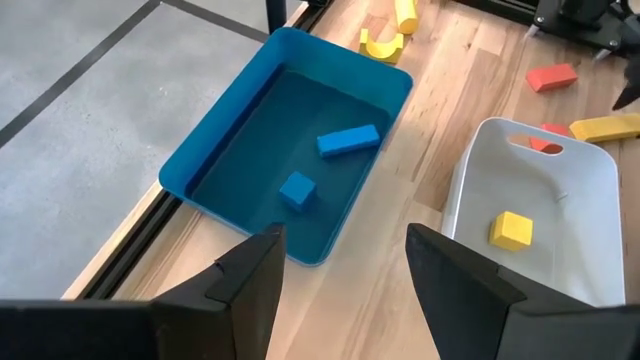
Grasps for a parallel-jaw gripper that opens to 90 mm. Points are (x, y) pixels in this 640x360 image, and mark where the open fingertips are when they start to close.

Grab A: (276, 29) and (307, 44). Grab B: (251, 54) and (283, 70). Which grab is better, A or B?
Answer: B

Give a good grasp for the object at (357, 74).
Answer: [[207, 233], [223, 205]]

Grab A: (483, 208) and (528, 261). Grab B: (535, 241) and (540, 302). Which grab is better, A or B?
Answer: A

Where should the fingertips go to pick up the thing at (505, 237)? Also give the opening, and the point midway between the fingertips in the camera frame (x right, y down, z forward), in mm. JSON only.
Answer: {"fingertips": [[494, 208], [518, 260]], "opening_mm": 60, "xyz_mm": [204, 56, 357]}

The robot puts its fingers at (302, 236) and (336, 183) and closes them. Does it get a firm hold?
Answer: No

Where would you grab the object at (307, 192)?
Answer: [[271, 215], [321, 175]]

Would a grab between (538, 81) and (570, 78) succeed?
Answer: No

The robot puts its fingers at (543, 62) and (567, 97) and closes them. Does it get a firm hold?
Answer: Yes

